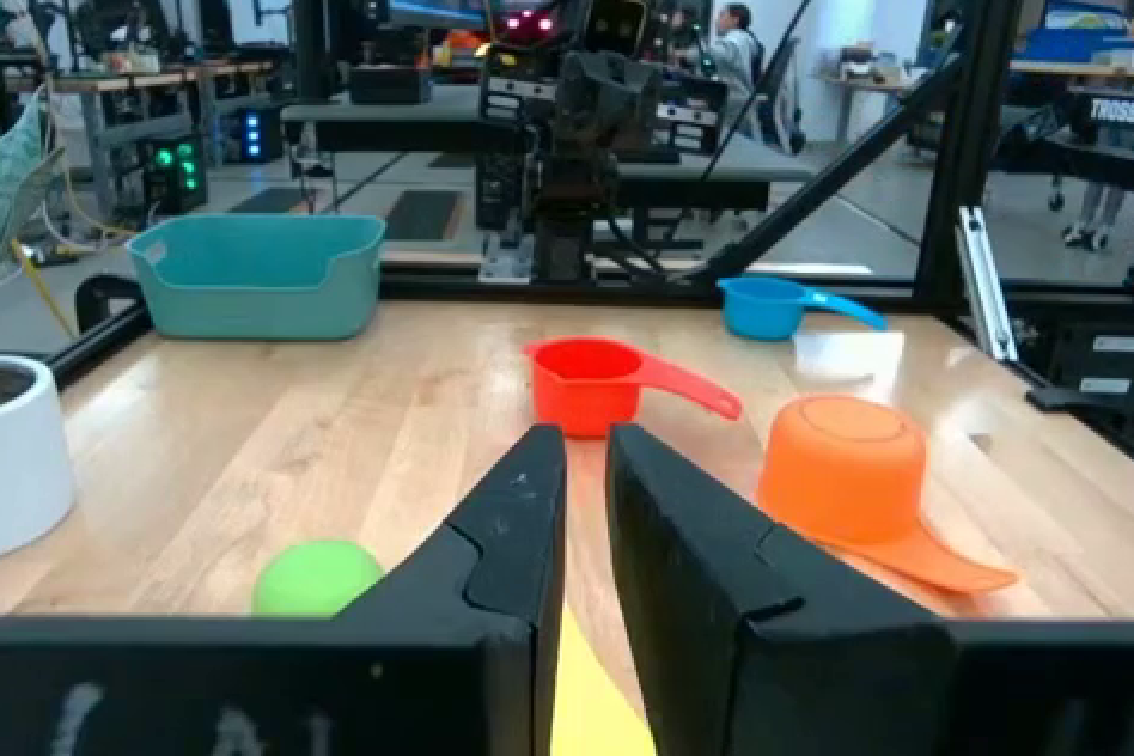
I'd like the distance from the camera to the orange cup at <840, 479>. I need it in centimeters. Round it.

around 37 cm

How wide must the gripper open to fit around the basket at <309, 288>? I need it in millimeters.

around 194 mm

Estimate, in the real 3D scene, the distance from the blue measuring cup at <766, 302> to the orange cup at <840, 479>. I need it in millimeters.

around 311 mm

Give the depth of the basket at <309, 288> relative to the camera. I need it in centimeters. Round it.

around 63 cm

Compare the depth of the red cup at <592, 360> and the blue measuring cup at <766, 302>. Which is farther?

the blue measuring cup

